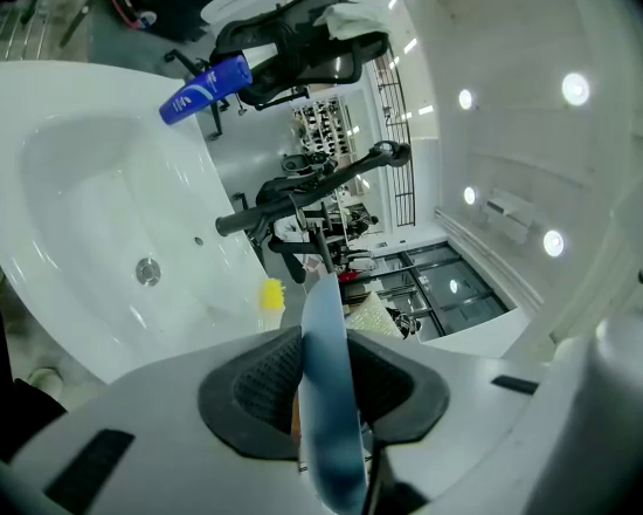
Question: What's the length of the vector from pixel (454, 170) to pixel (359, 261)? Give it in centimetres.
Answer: Approximately 441.9 centimetres

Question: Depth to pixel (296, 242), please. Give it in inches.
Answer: Approximately 32.8 inches

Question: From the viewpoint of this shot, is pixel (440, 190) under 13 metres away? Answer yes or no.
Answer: Yes

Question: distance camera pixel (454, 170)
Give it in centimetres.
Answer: Approximately 460.2 centimetres

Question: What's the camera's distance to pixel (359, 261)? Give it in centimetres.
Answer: Approximately 534.1 centimetres

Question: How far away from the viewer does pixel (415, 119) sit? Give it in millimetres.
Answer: Approximately 4360 millimetres

